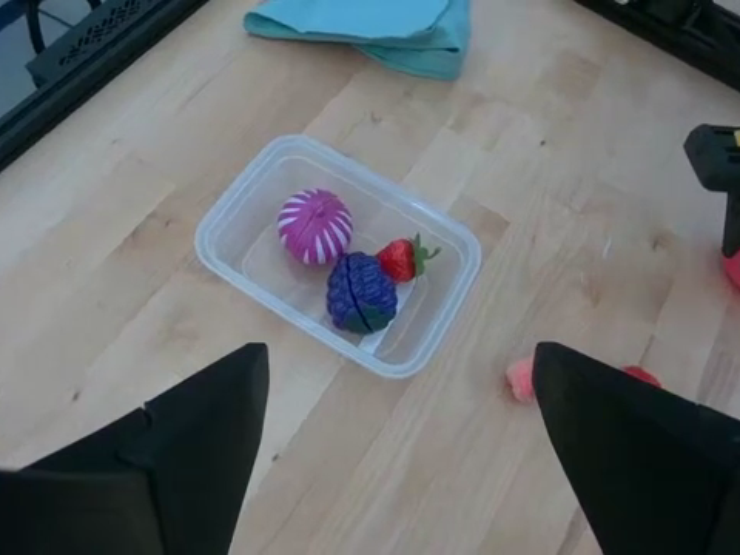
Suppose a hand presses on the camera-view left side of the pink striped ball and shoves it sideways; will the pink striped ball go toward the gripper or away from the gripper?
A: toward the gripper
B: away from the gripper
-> A
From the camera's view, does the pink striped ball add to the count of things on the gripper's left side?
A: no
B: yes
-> B
